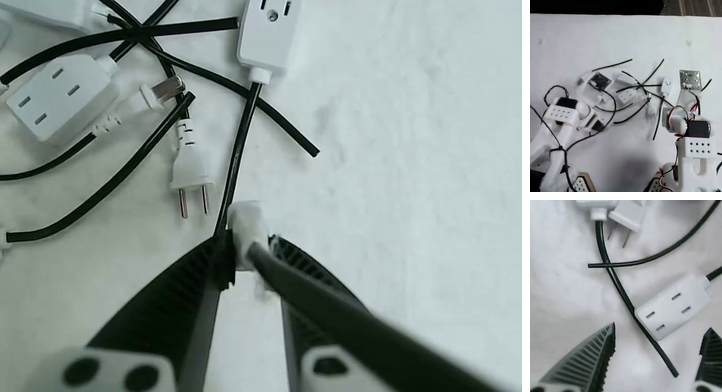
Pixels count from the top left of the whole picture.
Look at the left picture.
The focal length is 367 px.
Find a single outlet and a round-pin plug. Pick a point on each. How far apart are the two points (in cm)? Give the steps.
Single outlet: pixel (269, 25), depth ≈ 18.2 cm
Round-pin plug: pixel (191, 167), depth ≈ 19.9 cm
Gap across the image ≈ 8.1 cm
Depth gap = 19.9 − 18.2 = 1.7 cm
Straight-line distance = √(gap across the image² + depth gap²) = √(8.1² + 1.7²) = 8.3 cm
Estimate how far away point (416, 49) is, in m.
0.201
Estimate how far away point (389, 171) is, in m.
0.201
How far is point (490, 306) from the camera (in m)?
0.198
